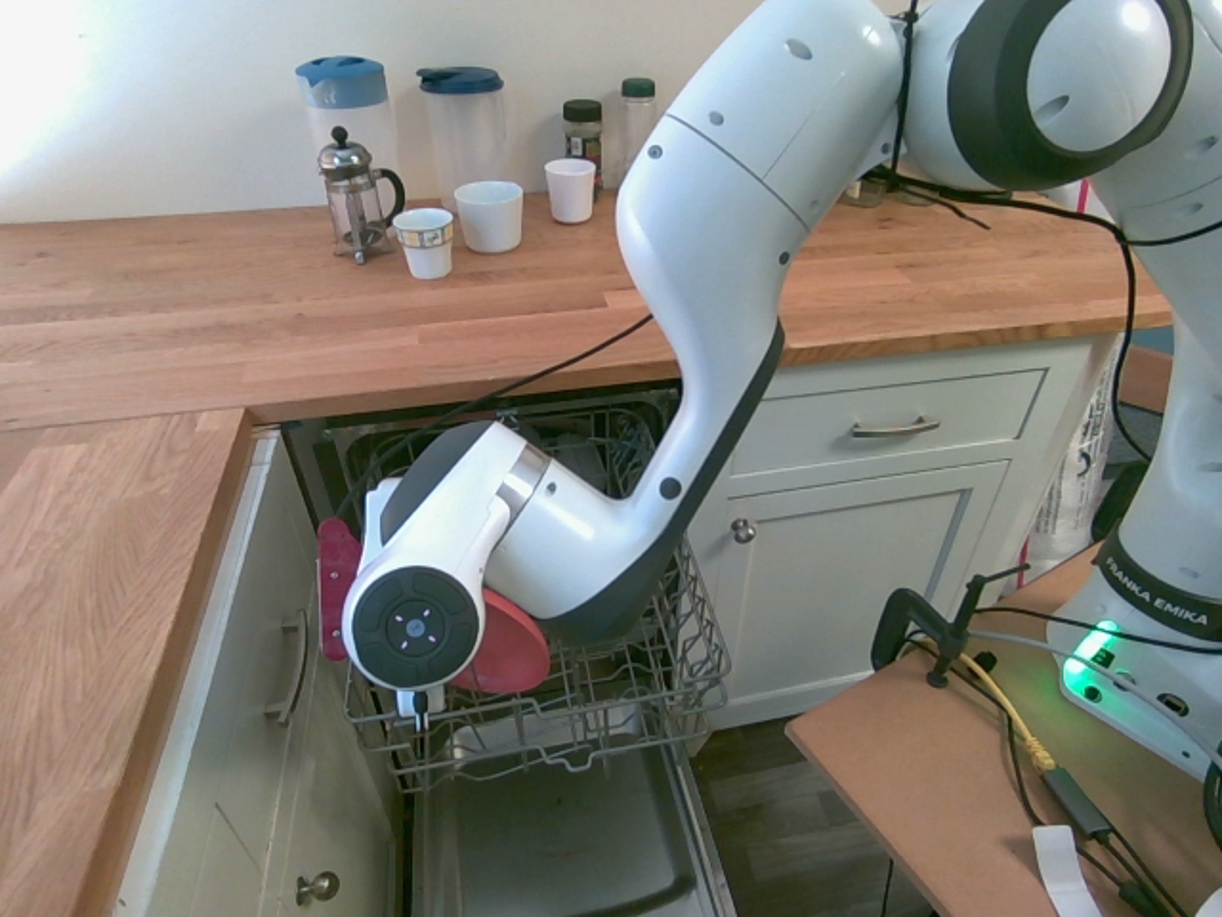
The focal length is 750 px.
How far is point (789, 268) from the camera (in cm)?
41.5
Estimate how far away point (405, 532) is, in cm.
45.5
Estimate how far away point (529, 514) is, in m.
0.477
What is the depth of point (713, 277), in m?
0.398
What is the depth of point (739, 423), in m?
0.451
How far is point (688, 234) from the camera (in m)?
0.389
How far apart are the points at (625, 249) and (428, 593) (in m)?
0.222
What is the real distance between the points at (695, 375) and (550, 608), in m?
0.183
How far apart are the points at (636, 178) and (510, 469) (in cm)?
19.1
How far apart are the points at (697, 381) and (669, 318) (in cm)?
4.2
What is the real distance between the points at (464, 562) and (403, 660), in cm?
6.3
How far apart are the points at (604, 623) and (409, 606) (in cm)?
13.1
